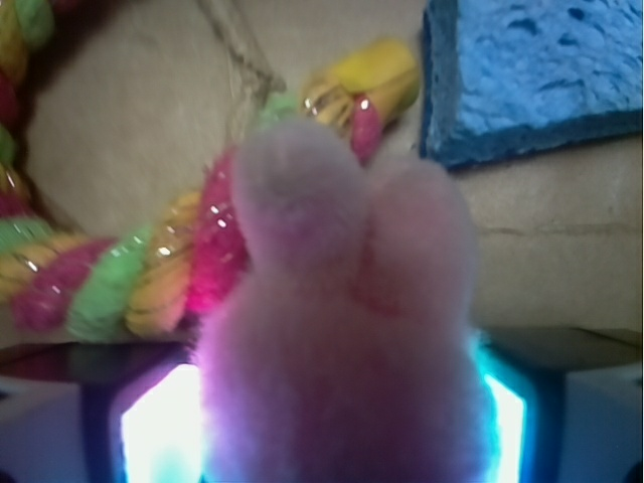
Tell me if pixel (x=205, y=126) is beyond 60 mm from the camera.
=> Yes.
